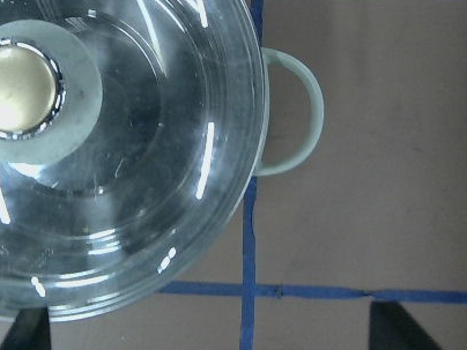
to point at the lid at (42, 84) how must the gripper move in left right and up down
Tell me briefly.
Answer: Move 67 millimetres to the left and 65 millimetres up.
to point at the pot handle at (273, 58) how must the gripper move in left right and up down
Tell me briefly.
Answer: Move 52 millimetres to the right and 78 millimetres up.
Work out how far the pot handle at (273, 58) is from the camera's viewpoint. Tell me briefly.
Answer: It's roughly 322 millimetres from the lens.
